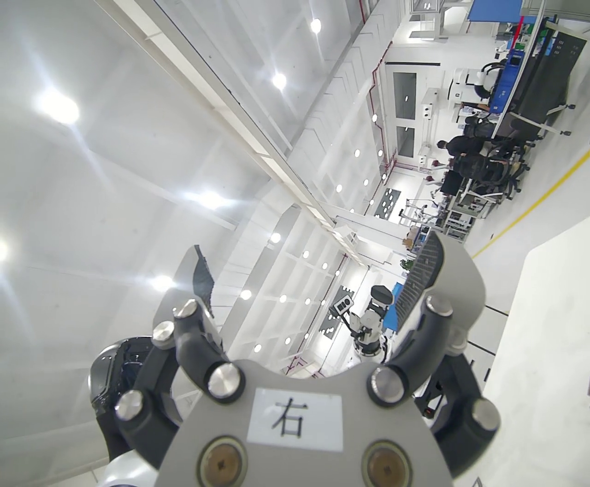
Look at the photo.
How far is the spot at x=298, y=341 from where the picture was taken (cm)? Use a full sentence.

Along the camera's viewing axis, the spot at x=298, y=341 is 728.6 cm out.

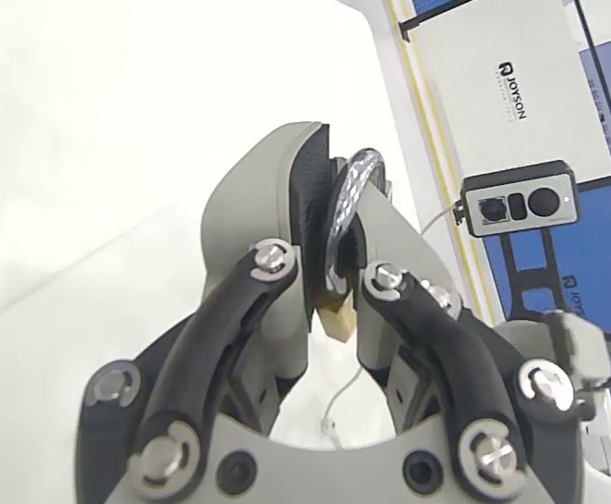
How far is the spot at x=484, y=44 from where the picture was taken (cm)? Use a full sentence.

Along the camera's viewing axis, the spot at x=484, y=44 is 265.7 cm out.

